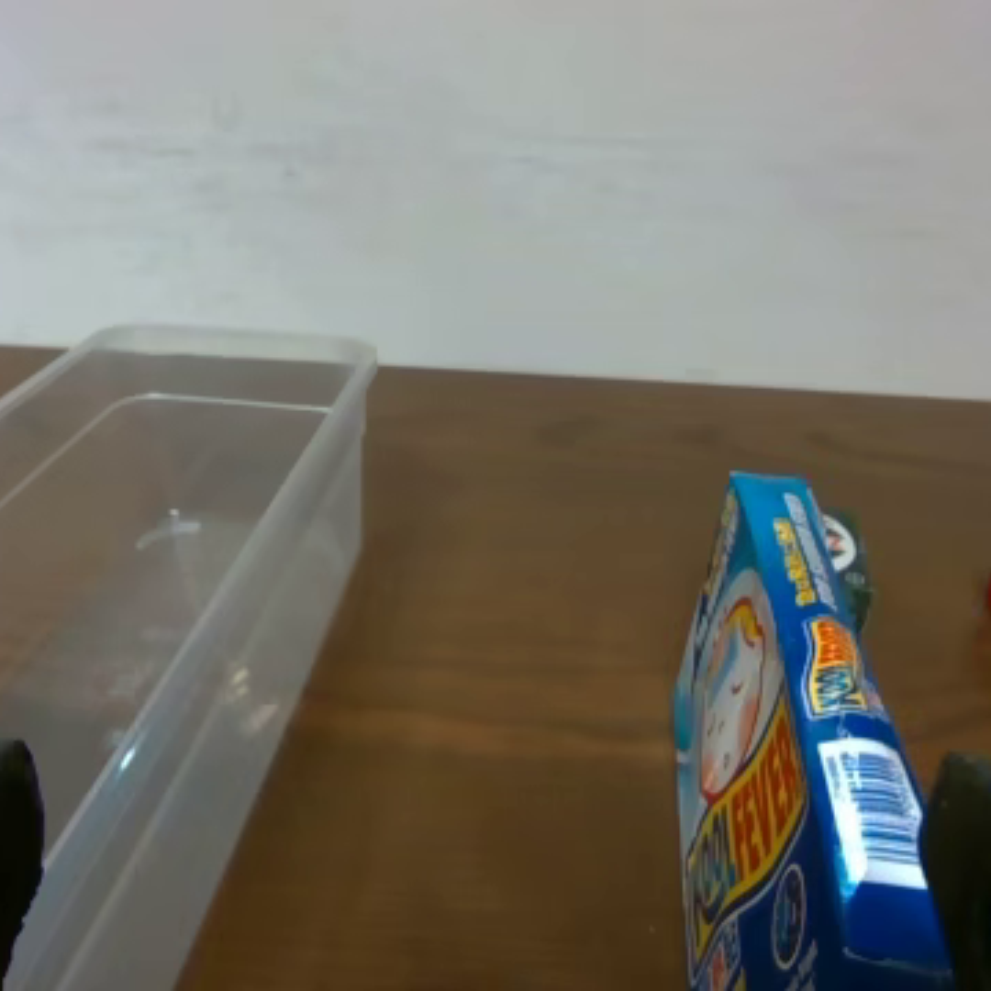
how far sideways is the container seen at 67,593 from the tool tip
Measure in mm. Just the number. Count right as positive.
-177
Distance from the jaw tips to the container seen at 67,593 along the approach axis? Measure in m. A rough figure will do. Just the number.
0.25
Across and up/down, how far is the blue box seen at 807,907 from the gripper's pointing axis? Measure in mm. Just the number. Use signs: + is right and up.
(53, -50)
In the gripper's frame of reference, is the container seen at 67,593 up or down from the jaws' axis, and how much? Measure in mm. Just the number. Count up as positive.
-125
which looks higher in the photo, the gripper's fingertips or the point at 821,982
the gripper's fingertips
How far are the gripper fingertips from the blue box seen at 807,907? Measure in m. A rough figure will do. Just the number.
0.08
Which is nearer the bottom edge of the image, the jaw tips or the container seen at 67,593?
the jaw tips
